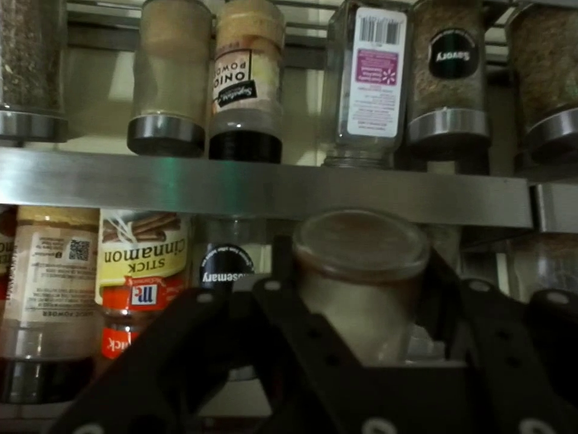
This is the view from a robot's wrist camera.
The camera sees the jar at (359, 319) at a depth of 14.3 cm.
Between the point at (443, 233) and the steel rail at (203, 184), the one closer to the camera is the steel rail at (203, 184).
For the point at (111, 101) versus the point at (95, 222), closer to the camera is the point at (95, 222).
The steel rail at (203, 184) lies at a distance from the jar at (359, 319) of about 9.2 cm.
